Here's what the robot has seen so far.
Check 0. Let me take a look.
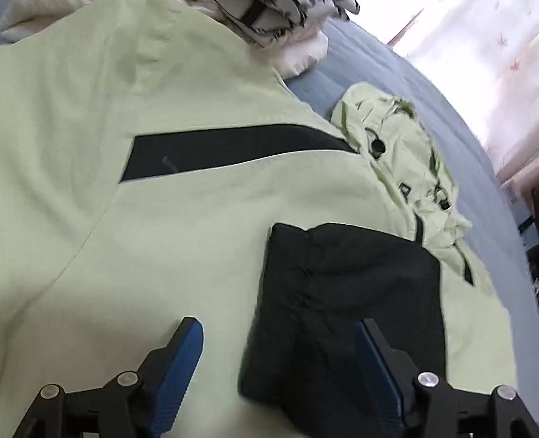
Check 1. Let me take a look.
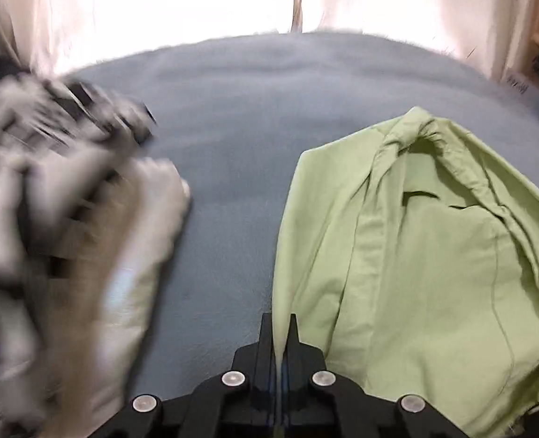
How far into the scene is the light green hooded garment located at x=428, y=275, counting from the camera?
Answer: 18.5 centimeters
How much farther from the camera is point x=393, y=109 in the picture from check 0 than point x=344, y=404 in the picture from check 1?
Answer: 36.5 centimeters
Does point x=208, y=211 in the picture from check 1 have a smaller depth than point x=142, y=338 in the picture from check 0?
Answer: no
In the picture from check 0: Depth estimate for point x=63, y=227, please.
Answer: 11.9 centimeters
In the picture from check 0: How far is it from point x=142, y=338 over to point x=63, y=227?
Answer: 6.9 centimeters
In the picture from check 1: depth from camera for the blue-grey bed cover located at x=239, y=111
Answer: 36.2 centimeters
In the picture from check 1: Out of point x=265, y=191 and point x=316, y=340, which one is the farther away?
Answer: point x=265, y=191
